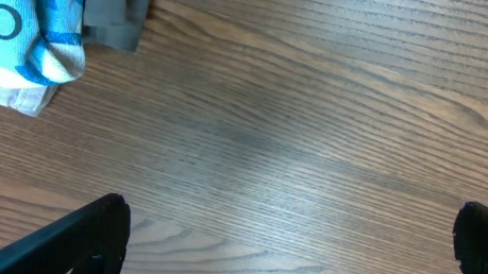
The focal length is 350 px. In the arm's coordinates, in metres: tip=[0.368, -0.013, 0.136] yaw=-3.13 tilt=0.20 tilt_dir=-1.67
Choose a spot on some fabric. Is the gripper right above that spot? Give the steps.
Fabric: pixel (20, 49)
Where the gripper would land: (289, 88)
Error right in the image ≈ -0.113 m
Error up in the image ≈ 0.037 m
Image right, in the arm's axes = (cos(yaw), sin(yaw)) = (cos(-3.13), sin(-3.13)) = (-1.000, -0.012)
Image up, in the arm's axes = (-sin(yaw), cos(yaw)) = (0.012, -1.000)
Move = error right * image right + error up * image up = -0.113 * (-1.000, -0.012) + 0.037 * (0.012, -1.000) = (0.113, -0.036) m
New position = tip + move = (0.368, -0.013) + (0.113, -0.036) = (0.481, -0.049) m
Distance to move = sqrt(0.113^2 + (-0.036)^2) = 0.119 m
Lined up (within 0.02 m)? 0.119 >= 0.02, so no
